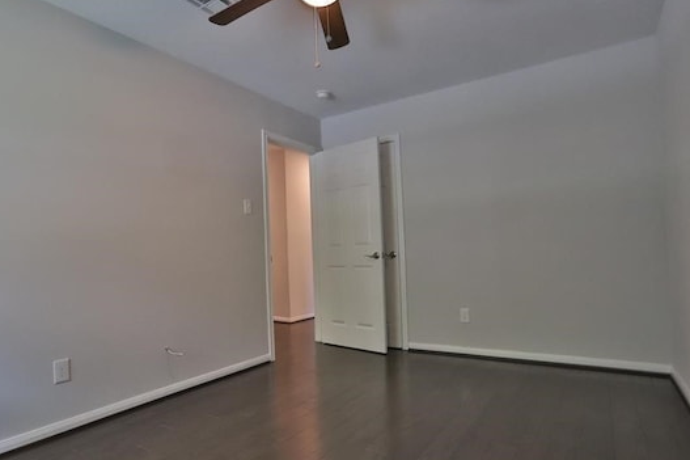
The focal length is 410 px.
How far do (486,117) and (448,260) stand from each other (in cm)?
125

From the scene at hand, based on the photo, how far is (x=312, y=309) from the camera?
18.9 feet

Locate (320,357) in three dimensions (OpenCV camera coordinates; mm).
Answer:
(-230, 1155, 3633)

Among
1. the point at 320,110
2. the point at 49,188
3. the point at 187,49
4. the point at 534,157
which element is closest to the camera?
the point at 49,188

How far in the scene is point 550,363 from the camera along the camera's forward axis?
3.21 metres

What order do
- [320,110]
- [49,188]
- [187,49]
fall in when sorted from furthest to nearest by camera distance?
[320,110]
[187,49]
[49,188]

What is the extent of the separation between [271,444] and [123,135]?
2.05 meters

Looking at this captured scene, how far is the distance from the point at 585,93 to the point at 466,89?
893 mm

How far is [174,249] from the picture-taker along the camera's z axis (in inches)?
110

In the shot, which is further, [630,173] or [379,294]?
[379,294]

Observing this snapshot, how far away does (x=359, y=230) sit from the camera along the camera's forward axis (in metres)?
3.89

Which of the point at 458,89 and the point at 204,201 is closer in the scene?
the point at 204,201

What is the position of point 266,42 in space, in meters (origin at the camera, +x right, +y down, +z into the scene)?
(-0.53, -1.24, 2.74)

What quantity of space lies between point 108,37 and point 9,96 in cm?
73

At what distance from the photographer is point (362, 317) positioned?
3854 millimetres

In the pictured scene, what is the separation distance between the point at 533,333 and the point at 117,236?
3128 millimetres

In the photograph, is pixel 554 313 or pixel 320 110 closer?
pixel 554 313

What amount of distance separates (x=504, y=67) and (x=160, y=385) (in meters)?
3.49

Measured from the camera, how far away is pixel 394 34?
274 cm

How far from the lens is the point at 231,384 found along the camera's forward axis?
291 cm

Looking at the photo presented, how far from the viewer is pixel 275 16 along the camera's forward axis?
8.00 feet

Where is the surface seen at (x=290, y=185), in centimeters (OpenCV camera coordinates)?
(-76, -60, 556)

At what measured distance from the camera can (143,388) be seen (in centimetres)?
253
